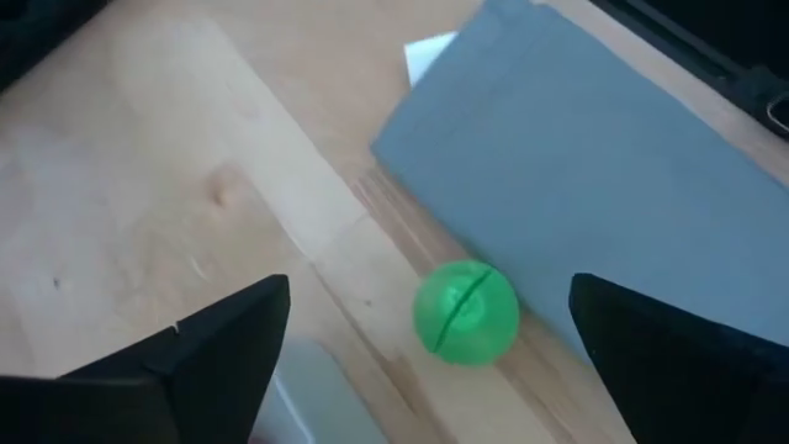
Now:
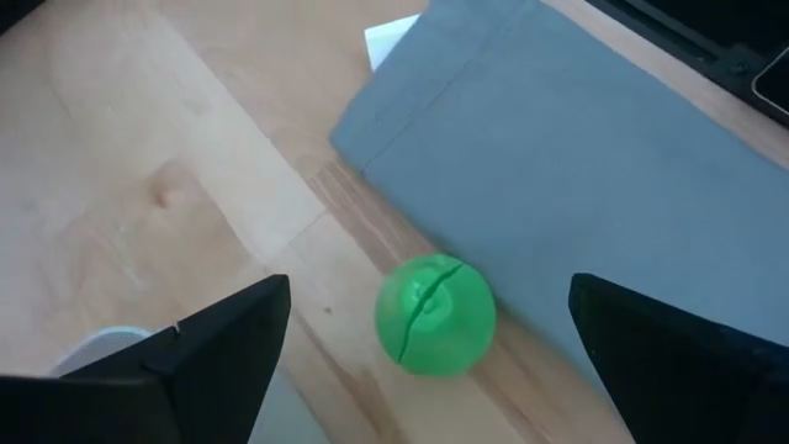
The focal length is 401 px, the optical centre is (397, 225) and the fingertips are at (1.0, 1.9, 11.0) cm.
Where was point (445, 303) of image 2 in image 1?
[478, 307]
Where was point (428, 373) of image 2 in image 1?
[460, 362]
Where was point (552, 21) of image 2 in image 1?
[579, 40]
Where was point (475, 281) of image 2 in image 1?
[502, 286]
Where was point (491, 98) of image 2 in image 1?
[520, 113]
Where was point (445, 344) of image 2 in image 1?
[476, 340]
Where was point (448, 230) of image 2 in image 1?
[476, 235]
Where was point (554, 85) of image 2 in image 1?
[578, 103]
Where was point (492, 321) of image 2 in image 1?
[516, 320]
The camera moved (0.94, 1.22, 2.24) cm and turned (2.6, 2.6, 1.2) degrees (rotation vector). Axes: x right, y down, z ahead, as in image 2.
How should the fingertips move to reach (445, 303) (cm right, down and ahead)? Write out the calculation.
Match in image 1: (478, 307)
Lens distortion: small
With the camera's turn undone = (478, 307) rotated by (-2.6, -2.6, -1.2) degrees = (462, 324)
Parallax in y = 324 − 303 = 21 px
Pixels from centre = 324 − 225 = 99 px
Depth = (focal length × move down − pixels from centre × move ahead) / parallax = (401 × 1.22 − 99 × 2.24) / 21 = (489.22 − 221.76) / 21 = 267.46 / 21 = 12.7 cm
Right of the camera = (x − centre x) × depth / focal length = (445 − 397) × 12.7 / 401 = 1.5 cm
Down from the camera = (y − centre y) × depth / focal length = (303 − 225) × 12.7 / 401 = 2.5 cm
Offset = (right, down, depth) − fingertips = (1.5, 2.5, 12.7) − (1.0, 1.9, 11.0) = (0.5, 0.6, 1.7) cm
Would the fingertips close on that exact spot? maybe
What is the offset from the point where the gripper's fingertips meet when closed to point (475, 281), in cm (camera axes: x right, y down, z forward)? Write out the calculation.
Match in image 1: (502, 286)
Lens distortion: small
With the camera's turn undone = (502, 286) rotated by (-2.6, -2.6, -1.2) degrees = (485, 302)
Parallax in y = 302 − 281 = 21 px
Pixels from centre = 302 − 225 = 77 px
Depth = (focal length × move down − pixels from centre × move ahead) / parallax = (401 × 1.22 − 77 × 2.24) / 21 = (489.22 − 172.48) / 21 = 316.74 / 21 = 15.1 cm
Right of the camera = (x − centre x) × depth / focal length = (475 − 397) × 15.1 / 401 = 2.9 cm
Down from the camera = (y − centre y) × depth / focal length = (281 − 225) × 15.1 / 401 = 2.1 cm
Offset = (right, down, depth) − fingertips = (2.9, 2.1, 15.1) − (1.0, 1.9, 11.0) = (1.9, 0.2, 4.1) cm
Would the fingertips close on that exact spot? no
